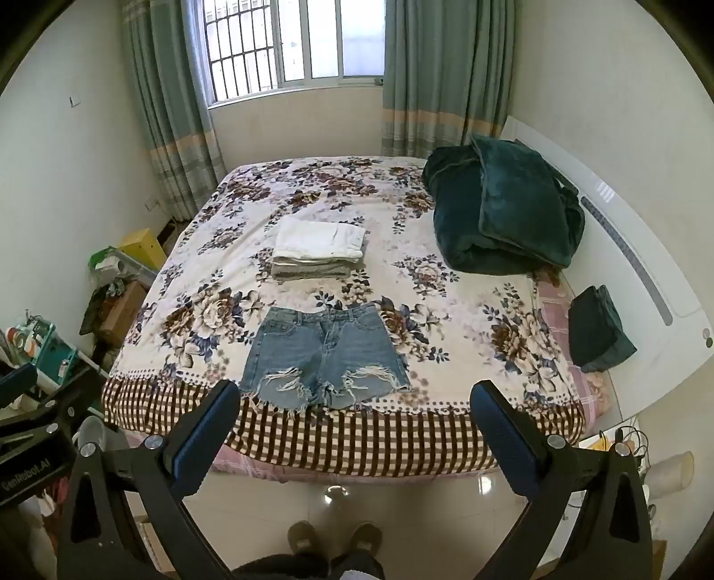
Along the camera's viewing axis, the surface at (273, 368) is 75 cm out.
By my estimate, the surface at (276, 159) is 191 cm from the camera.
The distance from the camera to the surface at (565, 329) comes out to 84 cm.
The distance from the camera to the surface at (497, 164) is 90 cm.
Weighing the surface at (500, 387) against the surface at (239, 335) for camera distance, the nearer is the surface at (500, 387).
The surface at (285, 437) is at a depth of 63 cm.
